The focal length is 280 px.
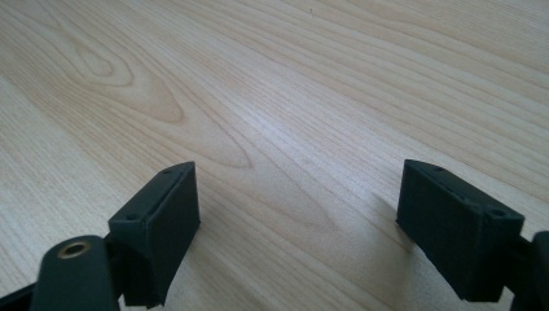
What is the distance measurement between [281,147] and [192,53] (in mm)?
77

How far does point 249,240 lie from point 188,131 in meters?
0.058

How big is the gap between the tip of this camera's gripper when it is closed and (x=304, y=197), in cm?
1.1

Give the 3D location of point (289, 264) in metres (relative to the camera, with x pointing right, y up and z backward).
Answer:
(0.006, -0.040, -0.102)

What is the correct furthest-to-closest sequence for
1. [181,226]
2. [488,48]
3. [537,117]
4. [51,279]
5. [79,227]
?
[488,48], [537,117], [79,227], [181,226], [51,279]

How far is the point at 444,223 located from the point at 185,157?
99mm

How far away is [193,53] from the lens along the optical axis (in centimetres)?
15.5

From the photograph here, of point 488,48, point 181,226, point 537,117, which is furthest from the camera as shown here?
point 488,48

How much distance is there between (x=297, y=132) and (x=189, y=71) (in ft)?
0.221

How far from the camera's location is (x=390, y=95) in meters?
0.140

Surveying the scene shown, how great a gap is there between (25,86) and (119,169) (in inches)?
3.05

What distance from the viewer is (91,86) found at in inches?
5.65

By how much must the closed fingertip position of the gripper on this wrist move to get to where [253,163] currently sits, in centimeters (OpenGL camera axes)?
(-1.8, 0.3, -0.9)

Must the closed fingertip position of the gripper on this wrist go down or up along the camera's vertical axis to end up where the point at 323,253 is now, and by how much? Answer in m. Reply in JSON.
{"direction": "down", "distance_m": 0.030}

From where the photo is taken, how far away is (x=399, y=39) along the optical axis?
161 millimetres

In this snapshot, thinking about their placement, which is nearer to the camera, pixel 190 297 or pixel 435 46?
pixel 190 297

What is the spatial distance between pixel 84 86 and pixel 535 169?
21.4 cm

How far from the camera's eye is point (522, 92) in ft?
0.459

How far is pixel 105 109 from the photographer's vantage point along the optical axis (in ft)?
0.446

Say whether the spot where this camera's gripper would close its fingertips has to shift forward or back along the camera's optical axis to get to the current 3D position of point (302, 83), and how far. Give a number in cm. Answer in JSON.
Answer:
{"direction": "forward", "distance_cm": 3.2}

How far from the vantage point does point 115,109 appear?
136 millimetres

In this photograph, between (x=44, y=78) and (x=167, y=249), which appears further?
(x=44, y=78)

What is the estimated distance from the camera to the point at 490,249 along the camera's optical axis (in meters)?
0.061

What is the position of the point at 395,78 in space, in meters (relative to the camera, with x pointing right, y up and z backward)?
(0.063, 0.040, -0.146)

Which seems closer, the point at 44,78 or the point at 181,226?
the point at 181,226

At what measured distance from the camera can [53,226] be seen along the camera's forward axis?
10.9 cm

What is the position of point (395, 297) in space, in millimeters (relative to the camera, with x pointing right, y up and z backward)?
(42, -49, -97)
